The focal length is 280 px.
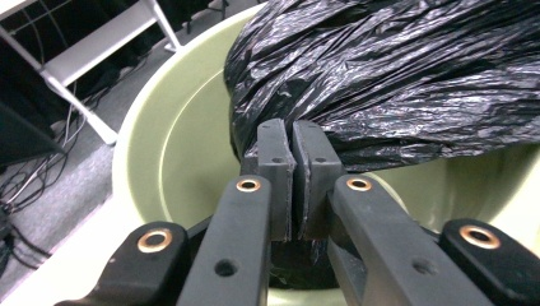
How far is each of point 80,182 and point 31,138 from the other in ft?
0.99

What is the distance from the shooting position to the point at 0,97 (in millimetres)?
1444

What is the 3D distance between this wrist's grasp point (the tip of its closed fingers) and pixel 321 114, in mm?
30

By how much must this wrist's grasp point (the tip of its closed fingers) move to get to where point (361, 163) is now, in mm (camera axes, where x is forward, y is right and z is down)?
(8, 33, 9)

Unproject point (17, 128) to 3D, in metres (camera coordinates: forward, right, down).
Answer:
(1.271, -1.172, -0.116)

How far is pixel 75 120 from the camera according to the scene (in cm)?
174.4

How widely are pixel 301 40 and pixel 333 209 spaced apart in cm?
10.7

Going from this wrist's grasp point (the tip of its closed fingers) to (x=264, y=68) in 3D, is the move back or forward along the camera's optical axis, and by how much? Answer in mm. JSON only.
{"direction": "forward", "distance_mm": 46}

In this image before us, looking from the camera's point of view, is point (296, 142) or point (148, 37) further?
point (148, 37)

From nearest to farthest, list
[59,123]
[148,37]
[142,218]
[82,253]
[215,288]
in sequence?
[215,288] → [142,218] → [82,253] → [59,123] → [148,37]

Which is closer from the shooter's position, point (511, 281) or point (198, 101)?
point (511, 281)

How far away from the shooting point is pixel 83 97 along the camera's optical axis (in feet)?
5.88

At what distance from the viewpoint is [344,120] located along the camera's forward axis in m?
0.12

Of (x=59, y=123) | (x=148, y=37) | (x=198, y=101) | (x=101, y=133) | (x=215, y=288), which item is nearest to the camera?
(x=215, y=288)

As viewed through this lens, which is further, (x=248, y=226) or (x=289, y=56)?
(x=289, y=56)

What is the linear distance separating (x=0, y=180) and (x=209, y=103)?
1.99m

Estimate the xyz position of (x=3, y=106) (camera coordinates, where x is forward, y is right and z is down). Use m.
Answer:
(1.173, -1.140, -0.200)

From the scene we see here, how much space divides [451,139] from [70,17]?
2076 mm

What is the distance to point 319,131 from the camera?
0.340 ft

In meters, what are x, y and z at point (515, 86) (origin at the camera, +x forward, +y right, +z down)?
(0.105, 0.094, -0.026)

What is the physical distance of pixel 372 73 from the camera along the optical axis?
4.88 inches

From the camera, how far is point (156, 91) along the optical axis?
0.617 feet

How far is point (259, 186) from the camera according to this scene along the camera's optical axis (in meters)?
0.08

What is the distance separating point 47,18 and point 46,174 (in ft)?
2.81

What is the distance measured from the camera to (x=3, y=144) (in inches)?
52.93

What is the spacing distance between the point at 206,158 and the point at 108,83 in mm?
2044

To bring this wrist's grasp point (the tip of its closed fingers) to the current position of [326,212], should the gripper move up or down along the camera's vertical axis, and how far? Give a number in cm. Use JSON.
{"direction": "down", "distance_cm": 2.3}
